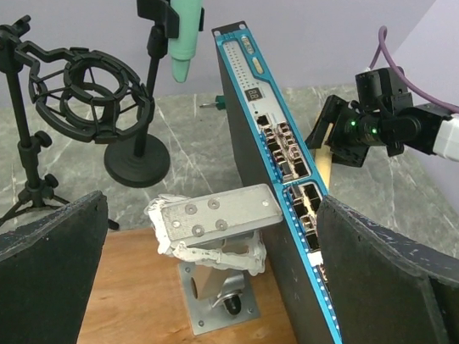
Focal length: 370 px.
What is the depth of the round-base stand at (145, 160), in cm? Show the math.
Real size ≈ 10.7 cm
Endpoints: (106, 169), (169, 156)
Size in pixels = √((169 − 106)² + (169 − 156)²) = 64 px
Depth = focal length × real size ÷ size in pixels = 370 × 10.7 ÷ 64 = 61.9 cm
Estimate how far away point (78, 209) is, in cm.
12.0
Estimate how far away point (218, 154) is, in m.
0.693
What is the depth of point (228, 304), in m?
0.474
